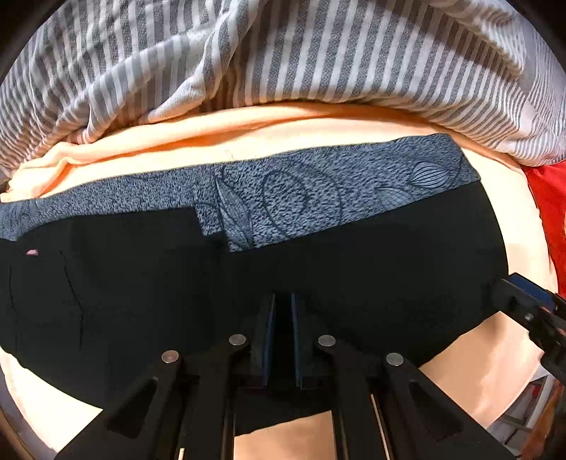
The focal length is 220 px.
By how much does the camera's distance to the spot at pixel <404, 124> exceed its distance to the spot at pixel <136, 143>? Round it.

Around 3 cm, I think.

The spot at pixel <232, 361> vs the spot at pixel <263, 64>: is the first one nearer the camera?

yes

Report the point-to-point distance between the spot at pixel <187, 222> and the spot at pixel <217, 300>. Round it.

Looks like 6 cm.

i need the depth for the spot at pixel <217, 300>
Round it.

12 cm.

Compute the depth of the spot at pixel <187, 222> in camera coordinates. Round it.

Close to 14 cm.

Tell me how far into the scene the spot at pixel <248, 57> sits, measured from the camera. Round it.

Somewhere near 12 cm.

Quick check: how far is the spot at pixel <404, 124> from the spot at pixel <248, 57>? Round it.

About 18 cm.

